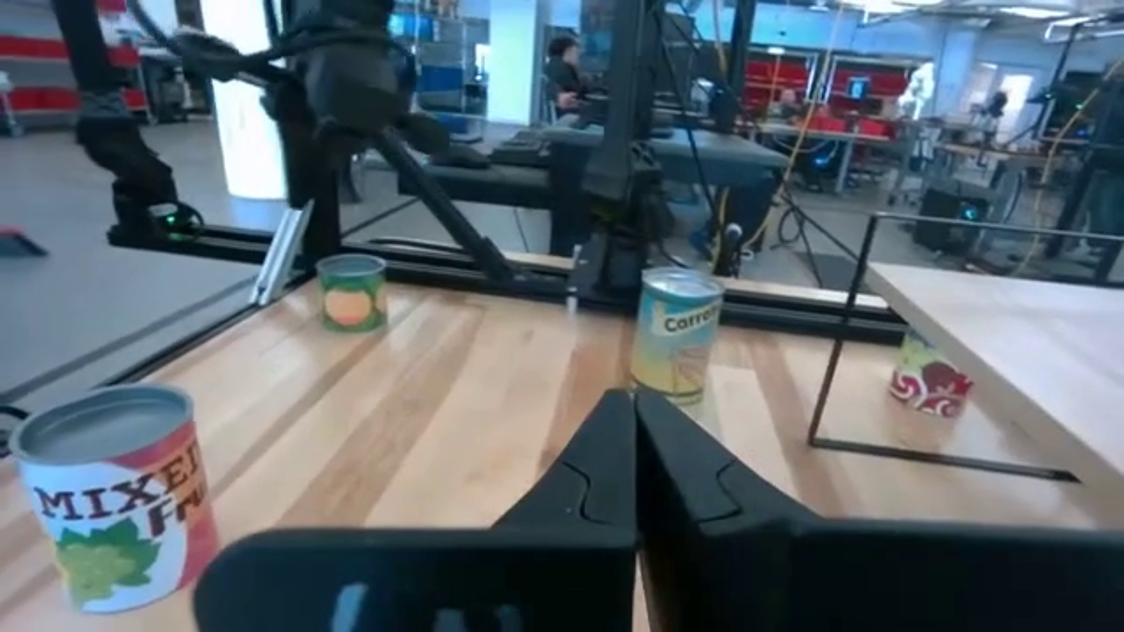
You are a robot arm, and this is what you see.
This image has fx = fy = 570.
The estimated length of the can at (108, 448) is 10.2 cm.
